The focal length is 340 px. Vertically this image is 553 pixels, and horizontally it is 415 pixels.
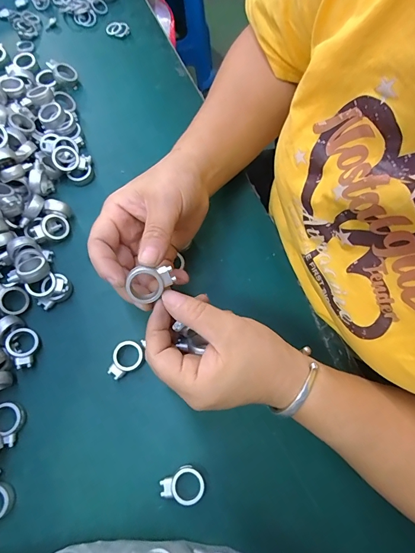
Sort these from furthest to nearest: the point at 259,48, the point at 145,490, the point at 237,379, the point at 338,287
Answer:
the point at 259,48, the point at 145,490, the point at 338,287, the point at 237,379

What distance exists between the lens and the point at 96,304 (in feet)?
1.07

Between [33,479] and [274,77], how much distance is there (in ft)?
1.31

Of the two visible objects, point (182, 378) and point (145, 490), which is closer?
point (182, 378)

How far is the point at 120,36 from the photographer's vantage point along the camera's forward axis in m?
0.43

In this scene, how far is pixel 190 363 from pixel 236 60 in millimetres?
280

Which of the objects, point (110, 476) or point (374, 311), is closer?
point (374, 311)

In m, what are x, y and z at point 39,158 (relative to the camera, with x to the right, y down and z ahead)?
(-0.173, -0.121, 0.352)

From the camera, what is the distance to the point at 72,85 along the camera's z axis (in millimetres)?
399

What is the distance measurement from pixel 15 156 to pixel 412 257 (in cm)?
34.6

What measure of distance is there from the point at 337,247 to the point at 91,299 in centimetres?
22.3

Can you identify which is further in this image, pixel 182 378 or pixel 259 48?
pixel 259 48

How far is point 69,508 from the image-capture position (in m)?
0.27

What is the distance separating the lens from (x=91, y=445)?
280 mm

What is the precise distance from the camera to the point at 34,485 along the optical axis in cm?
27.4

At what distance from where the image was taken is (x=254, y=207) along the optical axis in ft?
1.19

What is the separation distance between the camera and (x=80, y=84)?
15.87 inches

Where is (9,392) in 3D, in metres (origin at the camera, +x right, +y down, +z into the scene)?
(-0.171, 0.100, 0.295)

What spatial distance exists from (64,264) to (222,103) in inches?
8.35

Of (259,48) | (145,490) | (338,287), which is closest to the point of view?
(338,287)

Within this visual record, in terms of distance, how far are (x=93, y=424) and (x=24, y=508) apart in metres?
0.08

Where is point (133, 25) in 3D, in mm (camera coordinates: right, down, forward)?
(-93, -314, 428)

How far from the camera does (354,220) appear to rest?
224 mm
